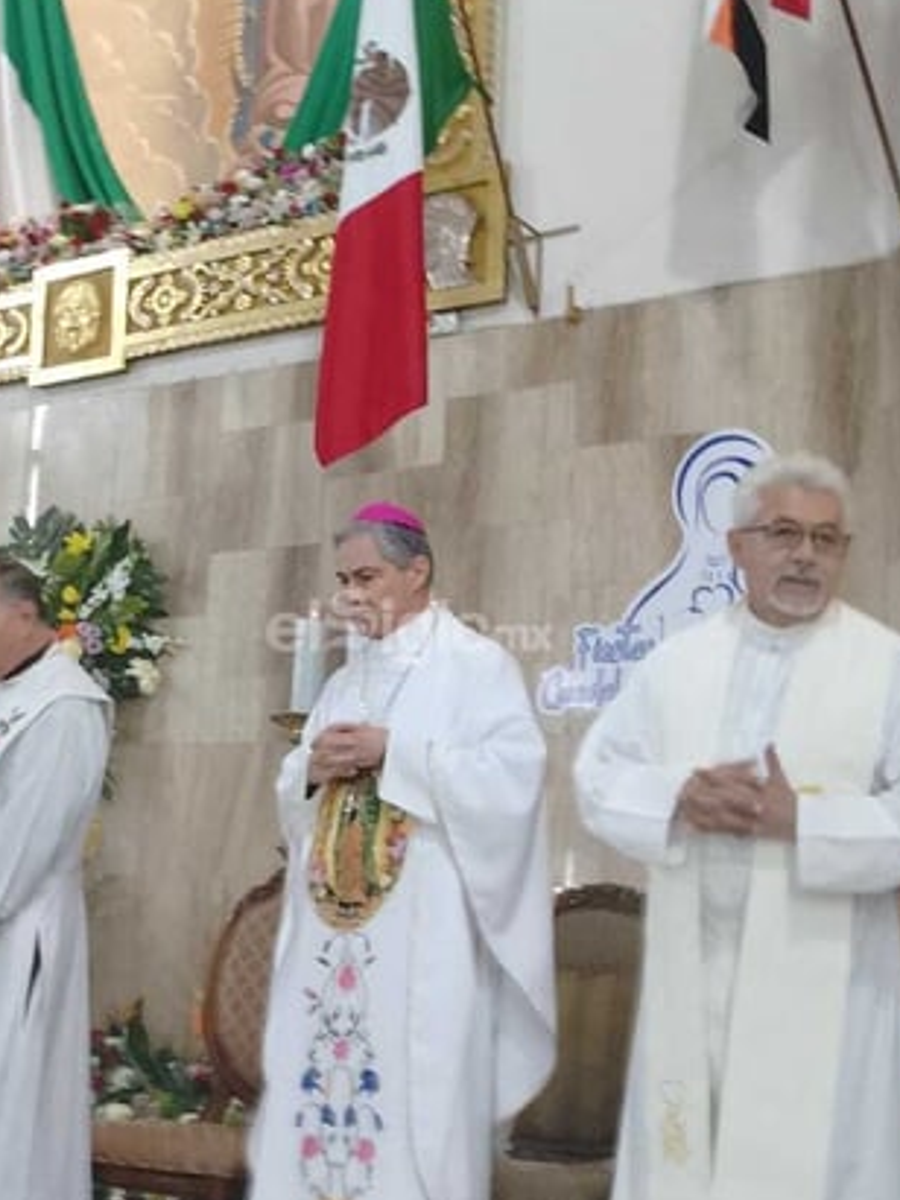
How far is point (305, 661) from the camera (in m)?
6.387
